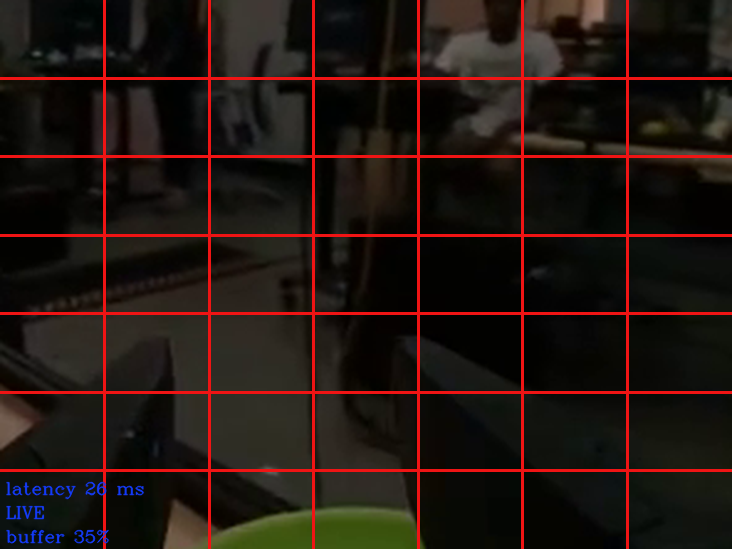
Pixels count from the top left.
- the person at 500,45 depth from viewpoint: 3.1 metres.
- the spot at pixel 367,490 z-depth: 2.1 metres.
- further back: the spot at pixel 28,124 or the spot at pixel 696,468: The spot at pixel 28,124.
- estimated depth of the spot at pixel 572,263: 2.7 metres.
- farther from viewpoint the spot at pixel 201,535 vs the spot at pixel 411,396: The spot at pixel 201,535.
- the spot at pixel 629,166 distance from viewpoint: 2.7 metres.
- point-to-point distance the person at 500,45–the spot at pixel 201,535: 2.9 metres.
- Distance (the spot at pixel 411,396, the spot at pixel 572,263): 2.6 metres.
